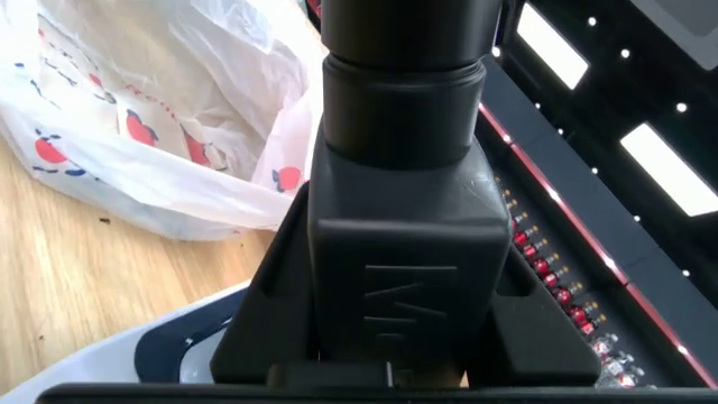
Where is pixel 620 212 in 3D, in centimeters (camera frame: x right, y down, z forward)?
(153.6, 4.8, 210.3)

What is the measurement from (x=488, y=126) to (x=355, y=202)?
7.649 feet

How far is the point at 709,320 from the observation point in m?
1.901

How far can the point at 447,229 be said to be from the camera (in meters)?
0.061

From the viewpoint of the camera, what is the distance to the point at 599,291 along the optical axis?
1.936 meters

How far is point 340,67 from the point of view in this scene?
0.065m

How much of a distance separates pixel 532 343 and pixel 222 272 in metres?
0.263

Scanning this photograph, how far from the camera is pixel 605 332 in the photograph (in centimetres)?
186.3

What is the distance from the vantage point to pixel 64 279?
6.80 inches

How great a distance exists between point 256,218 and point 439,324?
0.631 ft

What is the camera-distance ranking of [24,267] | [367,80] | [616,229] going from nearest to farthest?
1. [367,80]
2. [24,267]
3. [616,229]

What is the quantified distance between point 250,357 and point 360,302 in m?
0.022

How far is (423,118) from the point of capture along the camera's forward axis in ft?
0.212

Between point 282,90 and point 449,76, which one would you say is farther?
point 282,90

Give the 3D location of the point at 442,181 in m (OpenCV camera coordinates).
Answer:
(0.016, -0.004, 0.069)

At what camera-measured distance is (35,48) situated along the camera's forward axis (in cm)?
23.1

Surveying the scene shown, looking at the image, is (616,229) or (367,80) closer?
(367,80)

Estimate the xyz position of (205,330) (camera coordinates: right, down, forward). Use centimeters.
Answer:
(-5.6, 4.7, 13.7)

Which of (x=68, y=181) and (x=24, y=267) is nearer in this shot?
(x=24, y=267)

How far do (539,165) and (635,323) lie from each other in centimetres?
97.3

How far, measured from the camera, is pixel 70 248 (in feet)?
0.607

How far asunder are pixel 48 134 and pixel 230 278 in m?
0.156

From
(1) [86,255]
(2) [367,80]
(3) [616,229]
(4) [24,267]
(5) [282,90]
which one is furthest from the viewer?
(3) [616,229]
